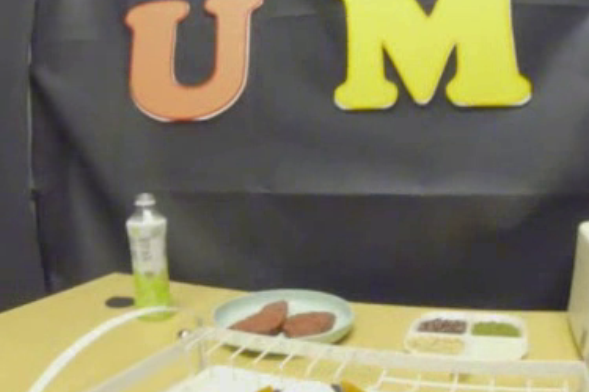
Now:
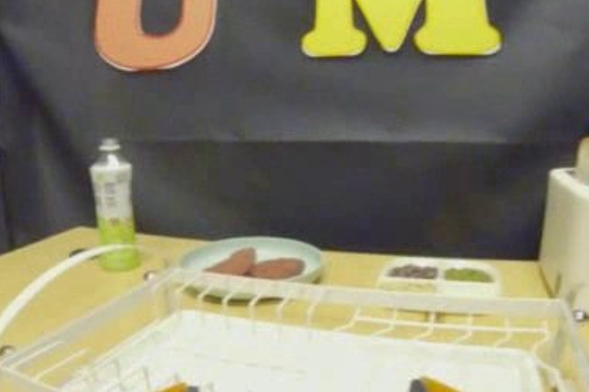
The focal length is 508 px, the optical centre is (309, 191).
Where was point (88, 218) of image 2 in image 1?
[124, 266]
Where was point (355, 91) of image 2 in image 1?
[387, 144]
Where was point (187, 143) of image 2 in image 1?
[222, 194]
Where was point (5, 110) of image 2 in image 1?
[42, 155]
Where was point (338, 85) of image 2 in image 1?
[370, 137]
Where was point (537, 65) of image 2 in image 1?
[568, 114]
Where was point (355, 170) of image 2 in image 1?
[388, 221]
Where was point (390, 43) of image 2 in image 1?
[421, 95]
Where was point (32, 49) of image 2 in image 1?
[68, 96]
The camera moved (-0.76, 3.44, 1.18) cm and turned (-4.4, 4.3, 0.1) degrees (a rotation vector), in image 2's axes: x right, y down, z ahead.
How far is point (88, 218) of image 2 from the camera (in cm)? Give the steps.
In image 1: (124, 266)
Lens distortion: too large to triangulate
Depth: about 96.4 cm
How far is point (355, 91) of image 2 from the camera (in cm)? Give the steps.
In image 1: (387, 144)
Lens distortion: too large to triangulate
Depth: about 85.0 cm
